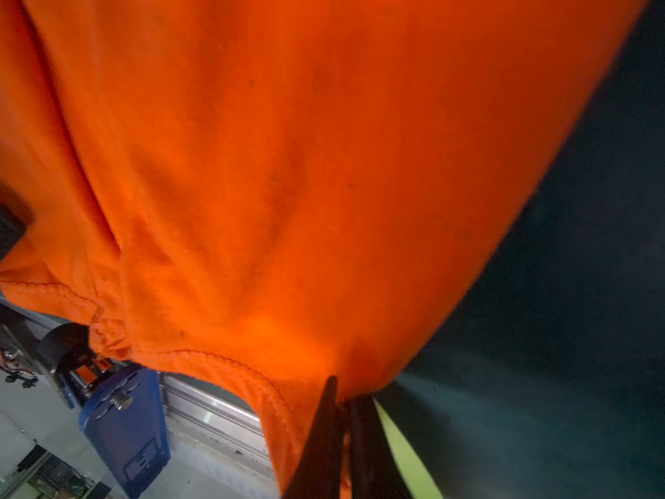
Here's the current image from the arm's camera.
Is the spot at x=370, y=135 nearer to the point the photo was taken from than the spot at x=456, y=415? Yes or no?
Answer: Yes.
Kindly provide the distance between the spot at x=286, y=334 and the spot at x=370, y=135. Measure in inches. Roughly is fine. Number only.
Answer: 3
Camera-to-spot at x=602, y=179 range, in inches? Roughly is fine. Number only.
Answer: 2
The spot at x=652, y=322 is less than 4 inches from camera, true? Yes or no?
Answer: Yes.
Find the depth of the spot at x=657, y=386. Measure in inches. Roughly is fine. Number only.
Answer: 3
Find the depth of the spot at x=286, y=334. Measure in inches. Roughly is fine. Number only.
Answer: 4
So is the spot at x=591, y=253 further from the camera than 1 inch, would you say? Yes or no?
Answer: Yes.
